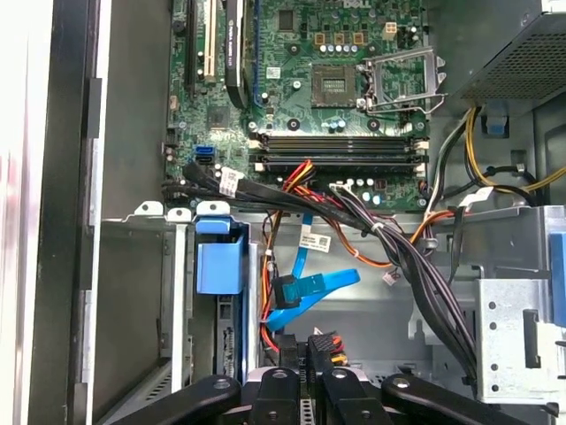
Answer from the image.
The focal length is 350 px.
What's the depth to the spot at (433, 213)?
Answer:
11.8 inches
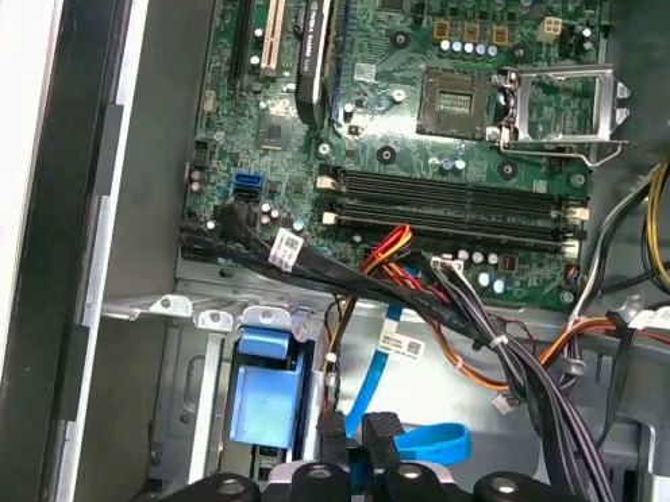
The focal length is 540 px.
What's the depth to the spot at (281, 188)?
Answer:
13.0 inches
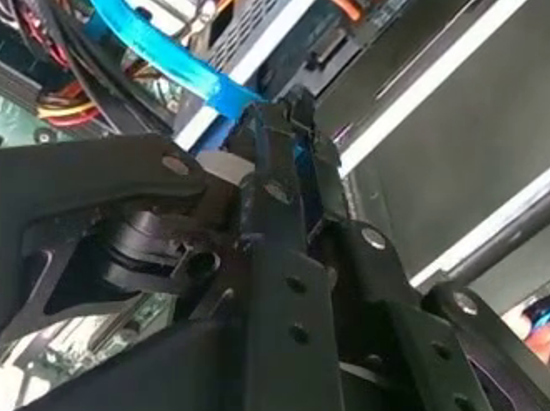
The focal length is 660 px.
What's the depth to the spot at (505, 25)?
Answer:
10.5 inches
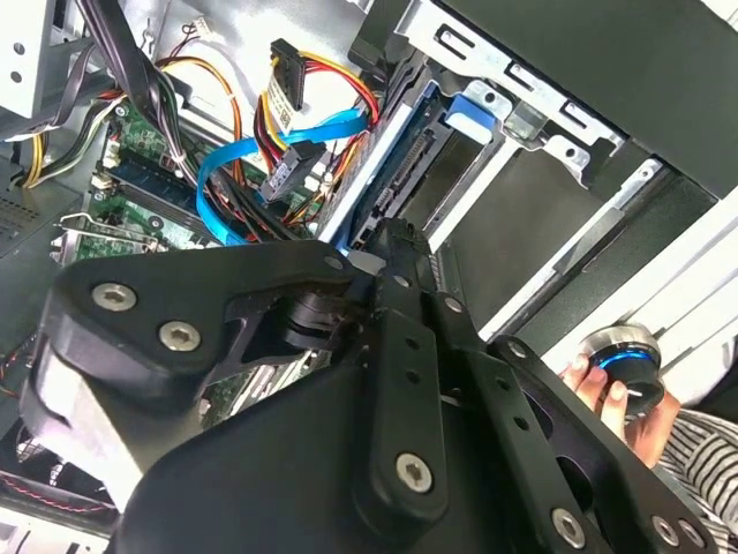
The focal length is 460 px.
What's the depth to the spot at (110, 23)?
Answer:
6.8 inches
